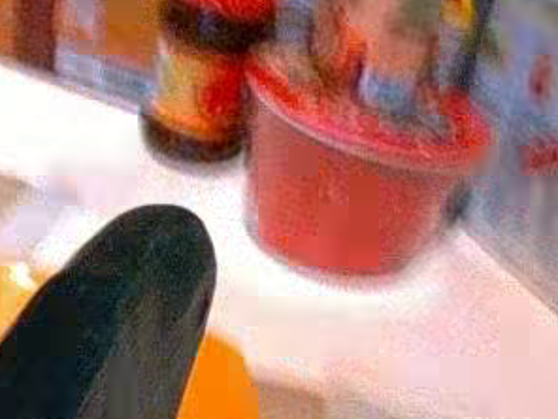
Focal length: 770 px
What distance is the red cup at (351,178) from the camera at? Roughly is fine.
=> 354 mm
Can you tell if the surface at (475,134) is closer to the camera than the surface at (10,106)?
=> yes
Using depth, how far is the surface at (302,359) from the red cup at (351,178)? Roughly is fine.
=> 85 mm
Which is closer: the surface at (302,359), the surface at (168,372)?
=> the surface at (168,372)
